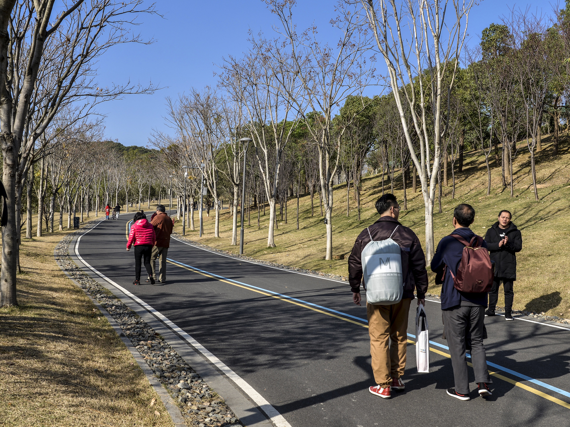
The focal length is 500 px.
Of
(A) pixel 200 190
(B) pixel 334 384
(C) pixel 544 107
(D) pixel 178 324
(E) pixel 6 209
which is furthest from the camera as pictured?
(A) pixel 200 190

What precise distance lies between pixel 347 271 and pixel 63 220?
207ft

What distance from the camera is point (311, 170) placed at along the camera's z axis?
4690cm

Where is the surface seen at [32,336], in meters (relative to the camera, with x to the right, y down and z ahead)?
(-3.61, 1.77, 7.35)

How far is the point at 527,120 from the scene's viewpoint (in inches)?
980

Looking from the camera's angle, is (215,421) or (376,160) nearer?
(215,421)

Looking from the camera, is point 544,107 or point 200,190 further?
point 200,190

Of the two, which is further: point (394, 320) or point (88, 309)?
point (88, 309)

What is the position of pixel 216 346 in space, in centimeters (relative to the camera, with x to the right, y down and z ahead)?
(-101, 198, 762)

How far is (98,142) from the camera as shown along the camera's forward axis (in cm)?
4530

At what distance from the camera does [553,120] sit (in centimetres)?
3847

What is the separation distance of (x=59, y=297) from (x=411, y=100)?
11.5 meters

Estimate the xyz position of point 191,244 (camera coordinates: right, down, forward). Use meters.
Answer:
(-6.36, 2.09, 34.65)

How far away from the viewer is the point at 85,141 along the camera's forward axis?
32897mm

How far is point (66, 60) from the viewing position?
45.0 feet

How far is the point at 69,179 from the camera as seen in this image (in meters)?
51.6

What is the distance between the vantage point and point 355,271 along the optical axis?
5.44 metres

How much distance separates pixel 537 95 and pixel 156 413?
26.4 m

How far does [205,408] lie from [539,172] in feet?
104

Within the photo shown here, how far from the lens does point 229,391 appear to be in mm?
5648

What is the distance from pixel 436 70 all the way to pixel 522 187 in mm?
16896

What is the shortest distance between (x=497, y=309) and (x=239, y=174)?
34.1 m

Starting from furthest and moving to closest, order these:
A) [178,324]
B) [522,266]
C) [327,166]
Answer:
[327,166] > [522,266] > [178,324]
